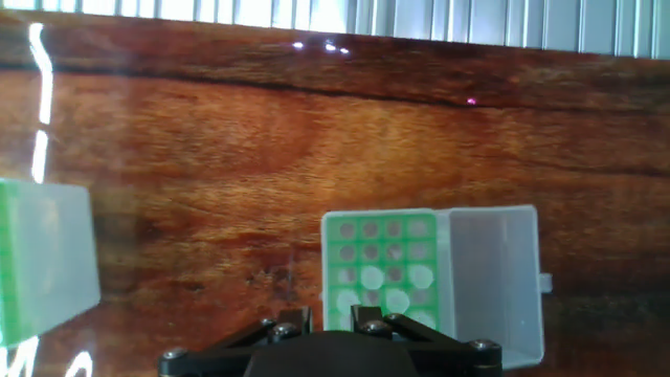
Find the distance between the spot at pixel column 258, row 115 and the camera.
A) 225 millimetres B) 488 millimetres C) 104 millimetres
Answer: B
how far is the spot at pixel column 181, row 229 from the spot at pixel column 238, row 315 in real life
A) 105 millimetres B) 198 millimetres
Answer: A
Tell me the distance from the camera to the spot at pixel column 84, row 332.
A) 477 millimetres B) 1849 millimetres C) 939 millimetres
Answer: A
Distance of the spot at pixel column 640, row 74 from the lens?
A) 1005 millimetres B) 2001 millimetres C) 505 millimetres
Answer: C
